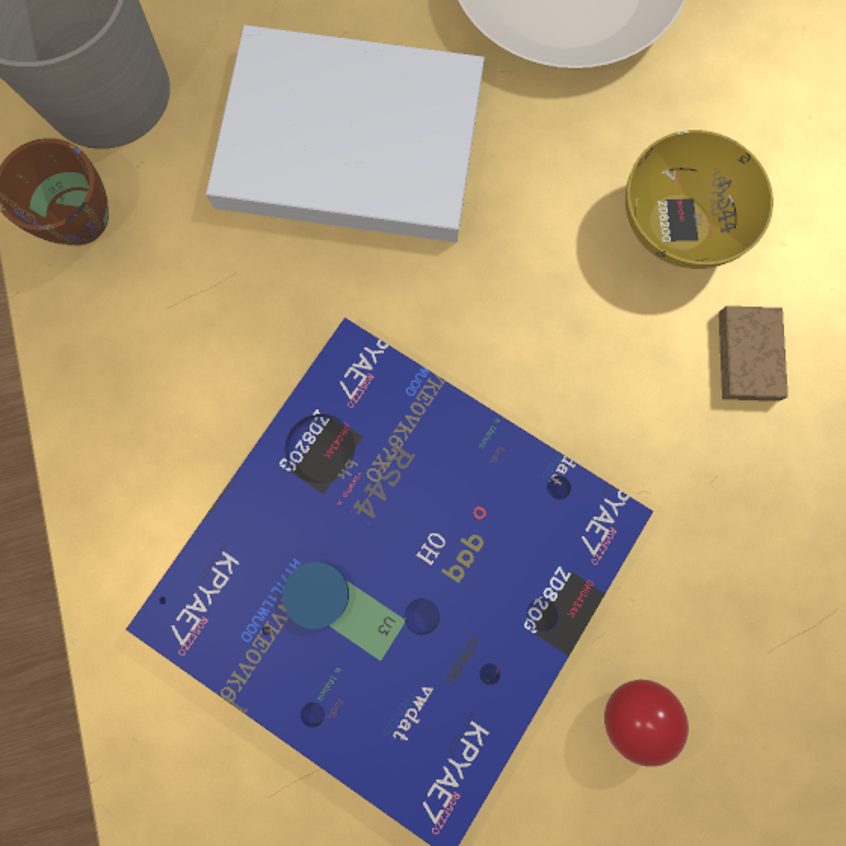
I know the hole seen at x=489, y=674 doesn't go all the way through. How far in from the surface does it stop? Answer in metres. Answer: 0.015
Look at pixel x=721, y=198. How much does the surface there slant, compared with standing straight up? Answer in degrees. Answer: 49
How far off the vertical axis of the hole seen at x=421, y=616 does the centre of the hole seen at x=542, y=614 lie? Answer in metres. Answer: 0.066
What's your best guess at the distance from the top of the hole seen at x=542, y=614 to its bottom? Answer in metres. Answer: 0.009
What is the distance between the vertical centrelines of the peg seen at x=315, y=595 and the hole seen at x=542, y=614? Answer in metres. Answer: 0.125
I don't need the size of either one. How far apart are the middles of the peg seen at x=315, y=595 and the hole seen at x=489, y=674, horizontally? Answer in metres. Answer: 0.104
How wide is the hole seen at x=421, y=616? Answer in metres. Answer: 0.020
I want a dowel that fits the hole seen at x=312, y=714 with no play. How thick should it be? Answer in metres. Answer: 0.013
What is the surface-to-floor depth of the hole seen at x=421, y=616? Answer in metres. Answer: 0.011
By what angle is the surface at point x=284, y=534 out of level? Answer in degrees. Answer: 0
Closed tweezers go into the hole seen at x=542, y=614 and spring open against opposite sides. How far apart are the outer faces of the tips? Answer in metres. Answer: 0.018
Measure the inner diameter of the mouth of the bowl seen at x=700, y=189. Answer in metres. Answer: 0.083
